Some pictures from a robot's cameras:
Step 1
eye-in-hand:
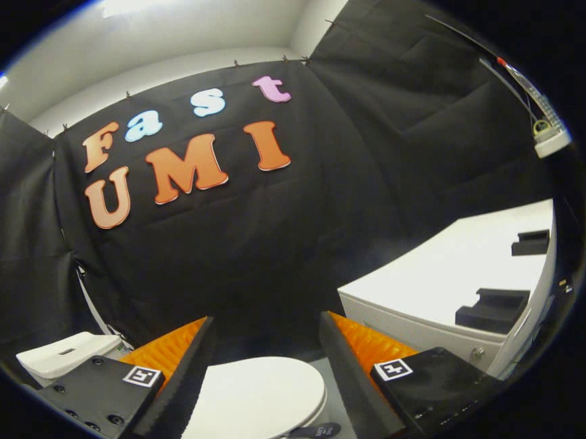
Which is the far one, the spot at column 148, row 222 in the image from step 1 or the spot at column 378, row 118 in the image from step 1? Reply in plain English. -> The more distant is the spot at column 378, row 118 in the image from step 1.
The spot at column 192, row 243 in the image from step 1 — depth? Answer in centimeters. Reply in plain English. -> I'd estimate 72.7 centimetres.
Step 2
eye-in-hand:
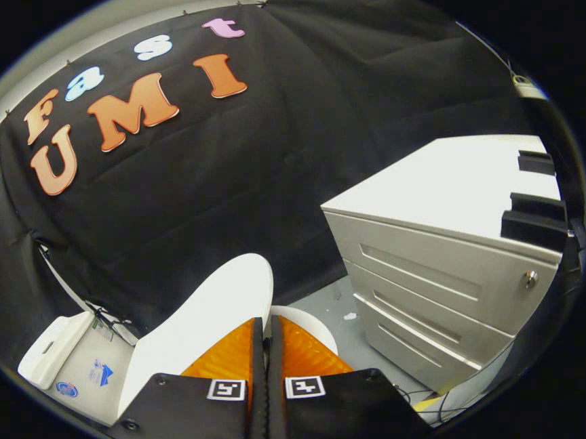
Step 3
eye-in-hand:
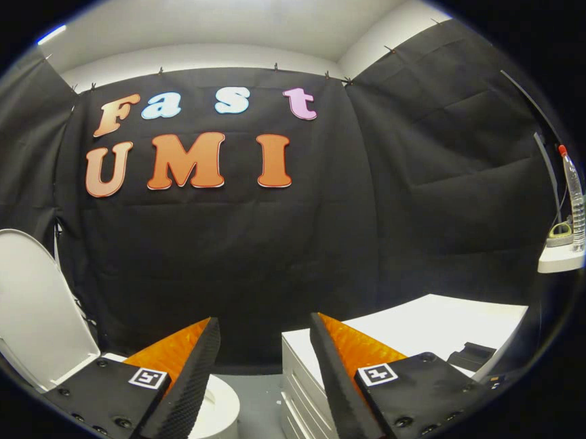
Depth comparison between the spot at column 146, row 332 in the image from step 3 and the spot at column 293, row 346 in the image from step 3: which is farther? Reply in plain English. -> The spot at column 146, row 332 in the image from step 3 is the more distant one.
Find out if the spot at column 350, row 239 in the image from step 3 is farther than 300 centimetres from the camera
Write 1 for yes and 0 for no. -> 0
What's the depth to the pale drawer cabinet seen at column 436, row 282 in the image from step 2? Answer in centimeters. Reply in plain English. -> I'd estimate 26.3 centimetres.
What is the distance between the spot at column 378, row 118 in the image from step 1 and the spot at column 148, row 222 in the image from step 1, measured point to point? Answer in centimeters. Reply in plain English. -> Around 111.4 centimetres.
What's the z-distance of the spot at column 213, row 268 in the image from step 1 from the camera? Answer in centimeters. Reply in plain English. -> The camera is 73.7 centimetres from the spot at column 213, row 268 in the image from step 1.
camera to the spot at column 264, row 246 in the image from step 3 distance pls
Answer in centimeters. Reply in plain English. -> It's roughly 110.8 centimetres from the lens.
